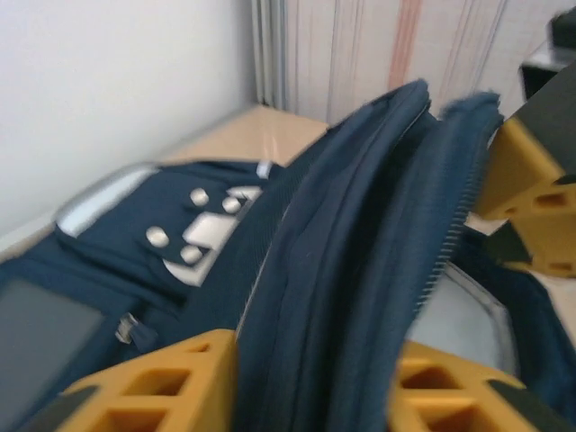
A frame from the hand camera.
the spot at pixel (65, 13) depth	17 inches
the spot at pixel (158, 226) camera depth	12 inches
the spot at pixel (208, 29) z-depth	24 inches
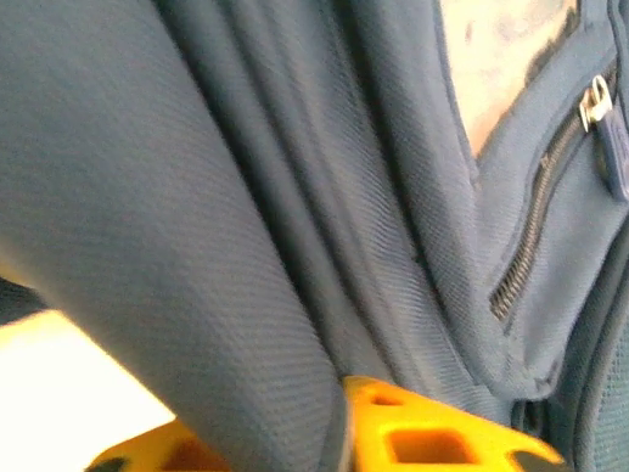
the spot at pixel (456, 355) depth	6 inches
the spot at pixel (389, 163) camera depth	5 inches
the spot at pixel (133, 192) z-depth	2 inches
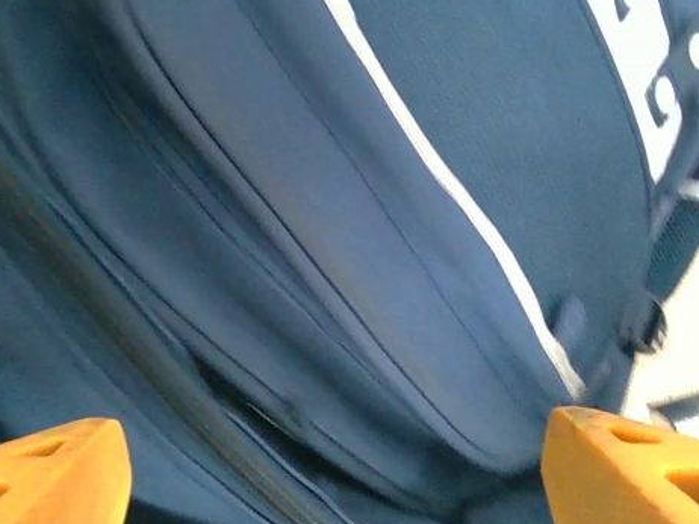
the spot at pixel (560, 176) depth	9 inches
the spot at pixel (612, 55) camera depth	9 inches
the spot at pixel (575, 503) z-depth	3 inches
